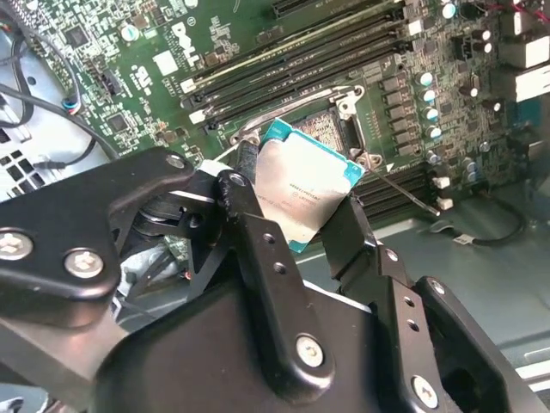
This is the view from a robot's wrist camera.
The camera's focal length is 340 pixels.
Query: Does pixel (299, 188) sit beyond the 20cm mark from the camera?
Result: no
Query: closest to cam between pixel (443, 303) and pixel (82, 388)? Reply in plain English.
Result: Closer: pixel (82, 388)
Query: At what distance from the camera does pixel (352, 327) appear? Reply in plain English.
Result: Close to 8.3cm.
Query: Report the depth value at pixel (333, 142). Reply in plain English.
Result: I'd say 25.4cm.
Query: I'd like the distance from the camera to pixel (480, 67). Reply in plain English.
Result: Roughly 23.5cm.
